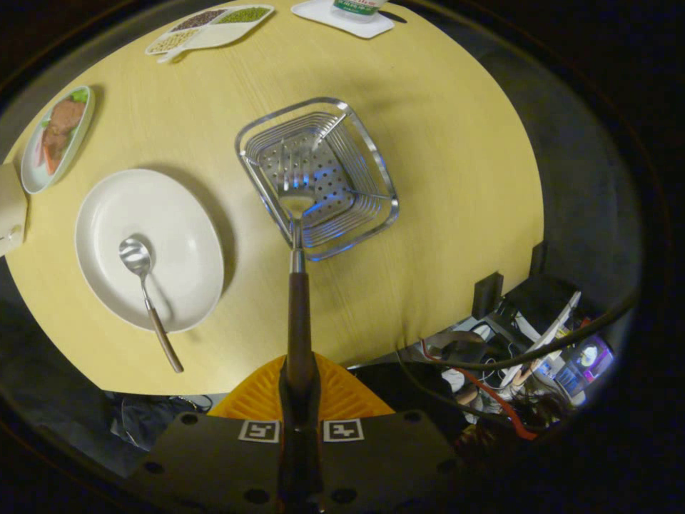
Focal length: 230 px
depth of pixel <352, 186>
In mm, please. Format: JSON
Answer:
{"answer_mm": 225}
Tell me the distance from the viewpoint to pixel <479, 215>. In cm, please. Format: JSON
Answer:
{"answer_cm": 30.0}
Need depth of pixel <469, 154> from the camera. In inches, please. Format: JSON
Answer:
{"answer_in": 10.5}
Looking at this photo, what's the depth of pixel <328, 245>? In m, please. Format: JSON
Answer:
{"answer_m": 0.254}
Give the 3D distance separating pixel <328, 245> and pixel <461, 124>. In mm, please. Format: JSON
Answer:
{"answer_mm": 278}
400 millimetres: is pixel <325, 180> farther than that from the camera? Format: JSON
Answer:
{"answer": false}
